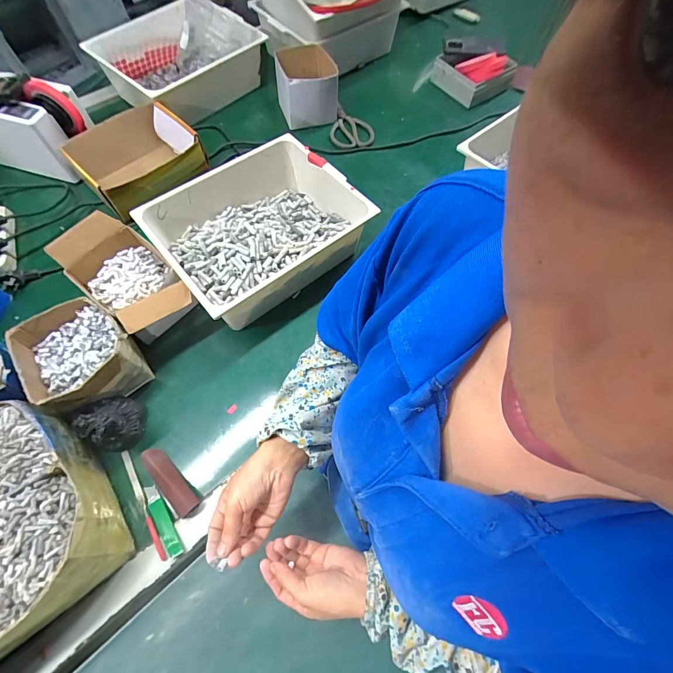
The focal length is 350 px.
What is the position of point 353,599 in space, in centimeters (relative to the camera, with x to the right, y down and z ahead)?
(1.6, 24.6, 32.7)

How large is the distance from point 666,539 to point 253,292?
1.701ft

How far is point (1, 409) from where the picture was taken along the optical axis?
47.3 cm

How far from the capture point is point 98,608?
47.1cm

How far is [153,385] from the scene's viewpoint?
1.991 ft

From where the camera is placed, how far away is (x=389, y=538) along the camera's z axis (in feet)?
0.90

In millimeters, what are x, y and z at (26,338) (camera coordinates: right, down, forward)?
(-481, 3, 544)

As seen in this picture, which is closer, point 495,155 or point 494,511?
point 494,511

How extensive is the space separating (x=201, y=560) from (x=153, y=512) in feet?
0.33

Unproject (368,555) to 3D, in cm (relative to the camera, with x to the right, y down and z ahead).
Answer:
(3.2, 22.2, 35.6)

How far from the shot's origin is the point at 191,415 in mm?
593

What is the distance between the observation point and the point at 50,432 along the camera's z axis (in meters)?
0.47

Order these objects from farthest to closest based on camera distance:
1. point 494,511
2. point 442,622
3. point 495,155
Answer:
point 495,155, point 442,622, point 494,511

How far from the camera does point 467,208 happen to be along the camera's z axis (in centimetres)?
22.1

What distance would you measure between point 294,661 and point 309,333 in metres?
0.48

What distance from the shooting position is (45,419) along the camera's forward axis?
473 millimetres

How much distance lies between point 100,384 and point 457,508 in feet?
1.71

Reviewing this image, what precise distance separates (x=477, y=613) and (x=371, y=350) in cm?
19.3

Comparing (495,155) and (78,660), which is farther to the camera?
(495,155)

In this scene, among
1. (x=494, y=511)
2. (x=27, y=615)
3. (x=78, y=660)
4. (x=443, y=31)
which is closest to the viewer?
(x=494, y=511)

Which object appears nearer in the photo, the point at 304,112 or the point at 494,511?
the point at 494,511

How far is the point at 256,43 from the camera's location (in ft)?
2.75

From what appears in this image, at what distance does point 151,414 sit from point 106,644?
30.2 centimetres
